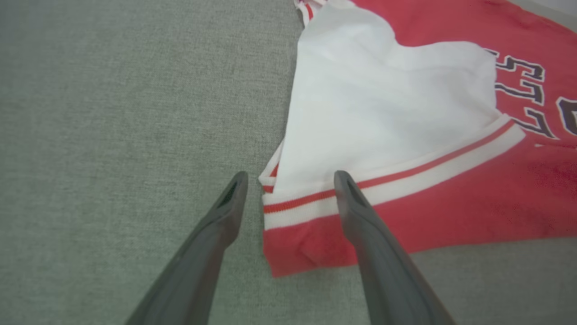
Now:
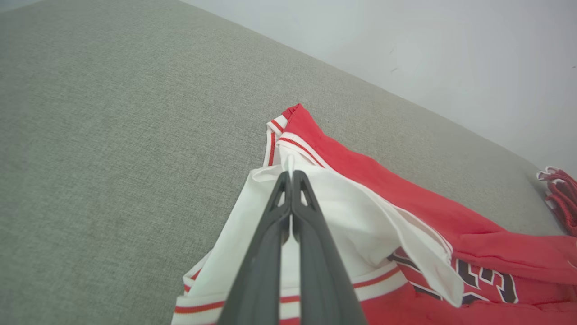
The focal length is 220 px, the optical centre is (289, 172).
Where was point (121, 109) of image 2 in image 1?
[115, 20]
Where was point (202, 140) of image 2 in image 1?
[223, 30]
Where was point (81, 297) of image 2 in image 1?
[145, 228]
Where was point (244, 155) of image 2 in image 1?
[280, 36]
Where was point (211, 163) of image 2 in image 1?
[244, 52]
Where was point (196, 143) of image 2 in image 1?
[217, 35]
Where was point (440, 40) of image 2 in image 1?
out of view
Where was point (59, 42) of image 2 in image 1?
out of view
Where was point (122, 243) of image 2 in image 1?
[172, 159]
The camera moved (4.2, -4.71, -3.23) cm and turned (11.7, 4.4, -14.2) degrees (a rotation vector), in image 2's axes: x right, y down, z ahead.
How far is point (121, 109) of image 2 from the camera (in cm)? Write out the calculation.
Match in image 1: (115, 20)
Lens distortion: too large to triangulate
Estimated depth ≈ 18.8 cm
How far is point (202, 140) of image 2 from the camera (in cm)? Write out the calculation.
Match in image 1: (223, 30)
Lens distortion: small
With the camera's turn undone = (223, 30) rotated by (-11.7, -4.4, 14.2) degrees = (241, 72)
Parallax in y = 72 − 140 = -68 px
Pixels from centre = 72 − 172 = -100 px
Depth = (focal length × move down − pixels from centre × move ahead) / parallax = (220 × (-4.71) − (-100) × (-3.23)) / (-68) = (-1036.2 − 323) / (-68) = -1359.2 / (-68) = 20.0 cm
